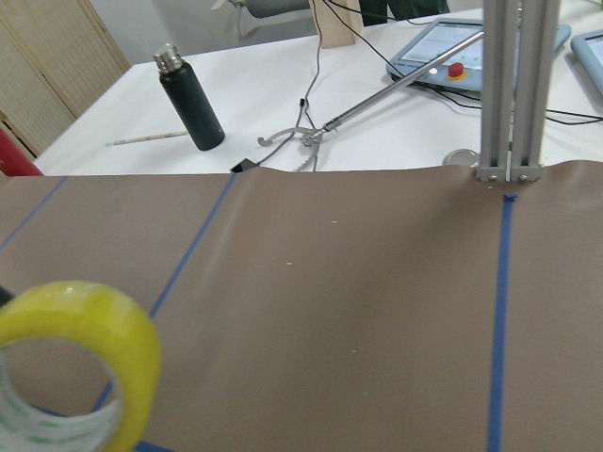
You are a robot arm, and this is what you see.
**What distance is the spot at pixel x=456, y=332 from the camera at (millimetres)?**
Approximately 410 mm

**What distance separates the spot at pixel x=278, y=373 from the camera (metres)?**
Approximately 0.435 m

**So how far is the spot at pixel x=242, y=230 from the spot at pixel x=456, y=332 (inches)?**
Approximately 11.9 in

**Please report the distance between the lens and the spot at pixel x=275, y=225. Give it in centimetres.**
Approximately 57.5 cm

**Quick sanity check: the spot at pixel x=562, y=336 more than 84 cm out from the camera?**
No

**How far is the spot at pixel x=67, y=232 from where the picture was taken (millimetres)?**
Approximately 703 mm

